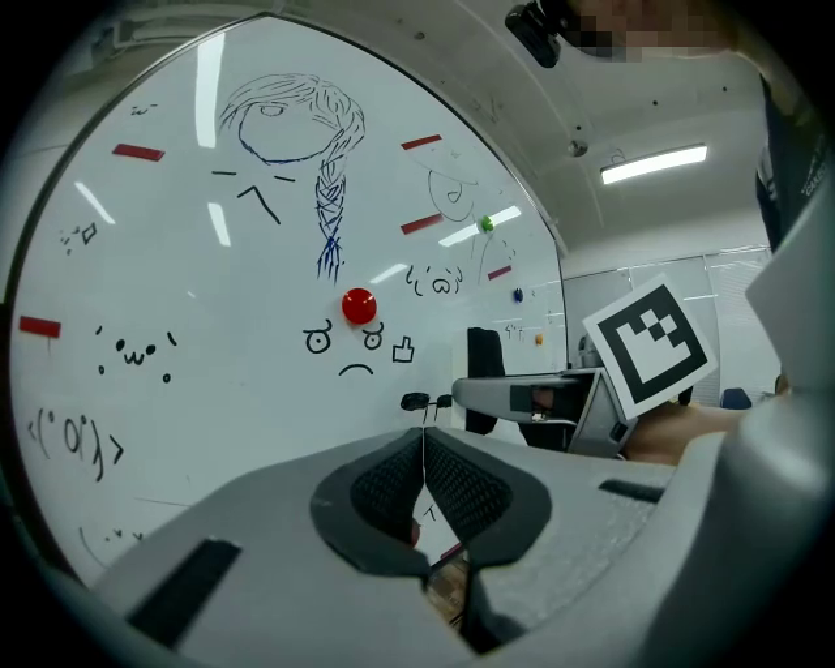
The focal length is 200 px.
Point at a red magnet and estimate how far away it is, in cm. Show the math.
Position in the image: (358, 303)
Endpoints: (359, 288), (359, 324)
Apparent size = 324 - 288 = 36 px
True size ≈ 2.9 cm
Depth = focal length * true size / apparent size = 200 * 2.9 / 36 = 16.1 cm
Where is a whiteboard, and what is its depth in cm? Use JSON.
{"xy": [285, 172], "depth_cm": 11.9}
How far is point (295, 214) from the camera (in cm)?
12.8
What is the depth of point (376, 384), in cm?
16.7
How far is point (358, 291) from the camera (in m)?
0.153
